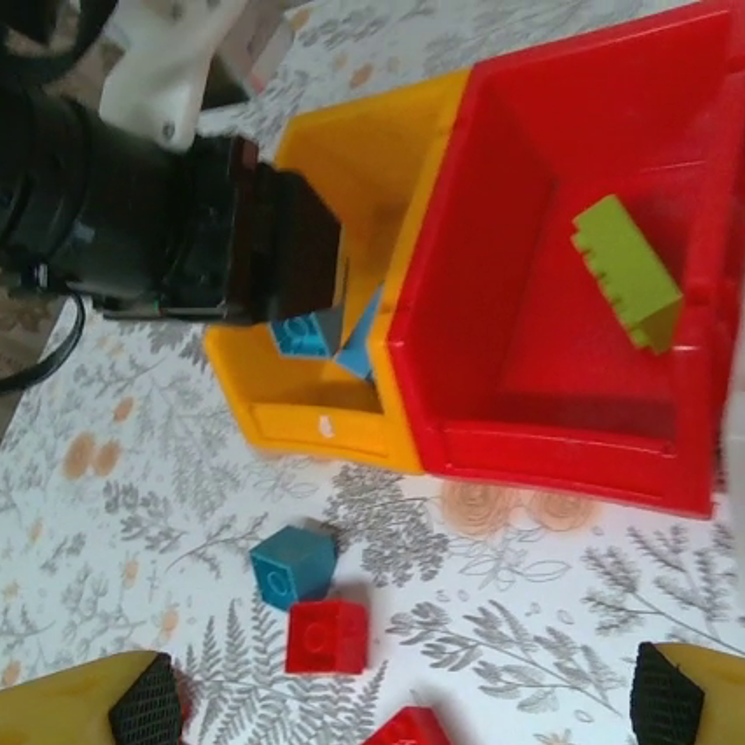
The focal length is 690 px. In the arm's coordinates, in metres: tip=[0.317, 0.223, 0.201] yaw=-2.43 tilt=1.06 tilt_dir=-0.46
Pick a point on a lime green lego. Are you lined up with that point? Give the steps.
Lime green lego: pixel (639, 287)
Spot straight below the gripper: (713, 739)
Error right in the image ~ 0.015 m (as if seen from straight overhead; perspective puts the point's pixel left of the landing spot)
Error up in the image ~ 0.160 m
Image right, in the arm's axes = (cos(yaw), sin(yaw)) = (cos(-2.43), sin(-2.43)) = (-0.757, -0.653)
Image up, in the arm's axes = (-sin(yaw), cos(yaw)) = (0.653, -0.757)
Move = error right * image right + error up * image up = 0.015 * (-0.757, -0.653) + 0.160 * (0.653, -0.757) = (0.093, -0.131) m
Target = tip + move = (0.317, 0.223) + (0.093, -0.131) = (0.410, 0.092) m
Length of the move = sqrt(0.093**2 + (-0.131)**2) = 0.161 m
Lined up (within 0.02 m)? 0.161 >= 0.02, so no
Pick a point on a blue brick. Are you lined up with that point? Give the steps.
Blue brick: pixel (292, 560)
Spot straight below the gripper: (713, 739)
Error right in the image ~ -0.167 m
Error up in the image ~ 0.085 m
Image right, in the arm's axes = (cos(yaw), sin(yaw)) = (cos(-2.43), sin(-2.43)) = (-0.757, -0.653)
Image up, in the arm's axes = (-sin(yaw), cos(yaw)) = (0.653, -0.757)
Move = error right * image right + error up * image up = -0.167 * (-0.757, -0.653) + 0.085 * (0.653, -0.757) = (0.182, 0.045) m
Target = tip + move = (0.317, 0.223) + (0.182, 0.045) = (0.499, 0.268) m
Length of the move = sqrt(0.182**2 + 0.045**2) = 0.187 m
Lined up (within 0.02 m)? 0.187 >= 0.02, so no
